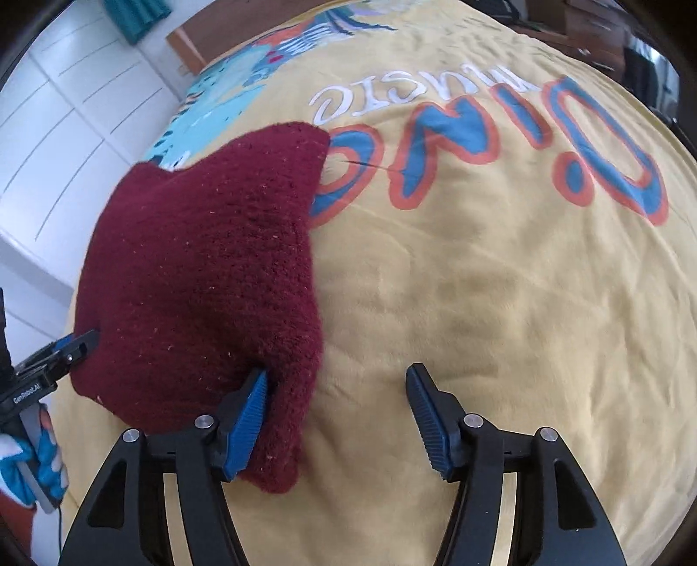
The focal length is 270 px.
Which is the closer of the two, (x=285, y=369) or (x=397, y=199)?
(x=285, y=369)

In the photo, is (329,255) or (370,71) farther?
(370,71)

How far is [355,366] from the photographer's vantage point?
126 mm

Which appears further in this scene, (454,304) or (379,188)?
(379,188)

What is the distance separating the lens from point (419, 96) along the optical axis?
202mm

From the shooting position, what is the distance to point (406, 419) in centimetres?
10.7

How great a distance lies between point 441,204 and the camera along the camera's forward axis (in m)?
0.142

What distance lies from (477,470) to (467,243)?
107 mm

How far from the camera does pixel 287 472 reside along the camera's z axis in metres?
0.103

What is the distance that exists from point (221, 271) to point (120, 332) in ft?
0.253

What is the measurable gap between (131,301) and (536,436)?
19.9 cm

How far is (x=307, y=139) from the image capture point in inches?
6.16

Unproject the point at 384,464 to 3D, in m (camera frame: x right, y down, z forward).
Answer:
(0.018, 0.074, 0.101)

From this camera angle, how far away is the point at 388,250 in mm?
145

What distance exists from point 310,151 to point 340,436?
164 mm

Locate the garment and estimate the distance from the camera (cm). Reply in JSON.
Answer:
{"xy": [205, 279], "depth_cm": 12.0}

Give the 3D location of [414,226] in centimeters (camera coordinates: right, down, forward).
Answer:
(4.0, -4.0, 14.5)

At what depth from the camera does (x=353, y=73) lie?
0.288 metres

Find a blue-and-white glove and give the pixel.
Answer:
[48, 478]
